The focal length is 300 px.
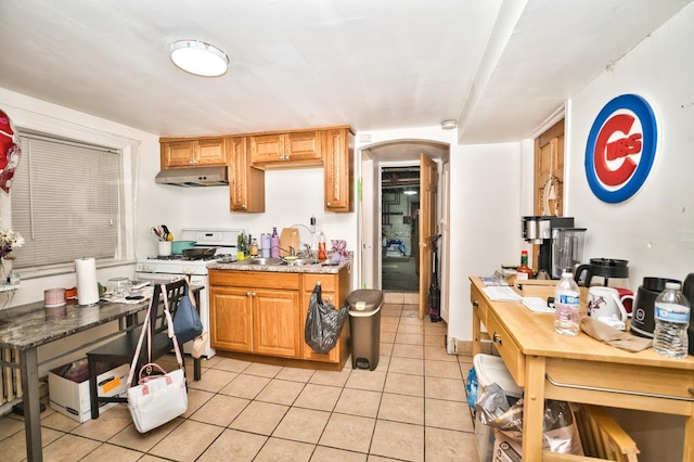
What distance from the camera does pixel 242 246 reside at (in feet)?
10.8

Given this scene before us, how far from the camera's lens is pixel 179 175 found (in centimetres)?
309

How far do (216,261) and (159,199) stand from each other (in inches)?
44.1

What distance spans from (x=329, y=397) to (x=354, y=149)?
91.0 inches

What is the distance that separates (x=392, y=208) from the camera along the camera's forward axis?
291 inches

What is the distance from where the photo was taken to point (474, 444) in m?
1.73

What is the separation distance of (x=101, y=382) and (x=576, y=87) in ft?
11.7

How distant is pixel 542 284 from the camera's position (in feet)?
5.44

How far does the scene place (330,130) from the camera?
2.88 metres

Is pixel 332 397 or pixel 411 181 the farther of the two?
pixel 411 181

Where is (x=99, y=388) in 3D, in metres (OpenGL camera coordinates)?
(-1.71, -1.09, -2.04)

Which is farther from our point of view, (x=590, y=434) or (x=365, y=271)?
(x=365, y=271)

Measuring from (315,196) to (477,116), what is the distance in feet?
5.97

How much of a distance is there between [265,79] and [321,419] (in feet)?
7.43

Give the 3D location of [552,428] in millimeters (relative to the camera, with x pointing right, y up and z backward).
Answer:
(862, -830, -1240)

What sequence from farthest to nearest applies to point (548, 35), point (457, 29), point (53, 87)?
point (53, 87) → point (457, 29) → point (548, 35)

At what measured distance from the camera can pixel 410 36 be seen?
1478 millimetres

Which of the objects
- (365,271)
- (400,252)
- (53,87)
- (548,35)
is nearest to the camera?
(548,35)

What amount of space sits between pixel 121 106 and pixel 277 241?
1.74m

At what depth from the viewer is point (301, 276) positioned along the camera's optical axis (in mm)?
2588

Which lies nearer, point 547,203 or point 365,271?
point 547,203

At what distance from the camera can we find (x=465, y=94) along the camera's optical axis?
2164mm

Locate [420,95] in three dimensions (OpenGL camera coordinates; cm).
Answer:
(54, 100, -220)
